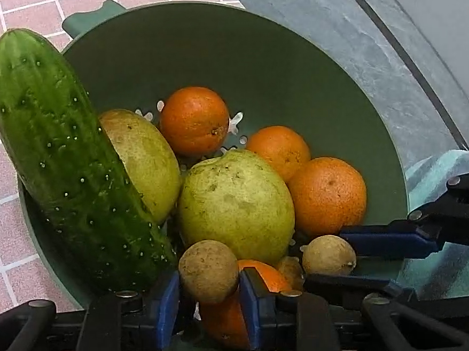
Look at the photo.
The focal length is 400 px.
Prompt: Relative to the cucumber, is steering to the left a move away from or toward it?
Response: Toward.

Prompt: If x-coordinates increased from the right edge toward the left edge, would the small brown fruit @ column 206, row 265 have a lower x-coordinate than the cucumber?
Response: Yes.

Prompt: If you swept your eyes down from the top edge of the picture, which of the small brown fruit @ column 206, row 265 or the orange @ column 328, row 191 would you come to first?
Response: The orange.

Prompt: After the wrist spins the camera half a turn around its viewing axis, where would the small brown fruit @ column 206, row 265 be relative to the orange @ column 328, row 191: right or left?
Response: Right.

Prompt: Reading the image from its top edge downward, does the small brown fruit @ column 206, row 265 come before the orange @ column 328, row 191?
Response: No.

Prompt: Which half of the photo would a careless crop have to discard to lose the orange @ column 328, row 191, left or right?
Response: Right.

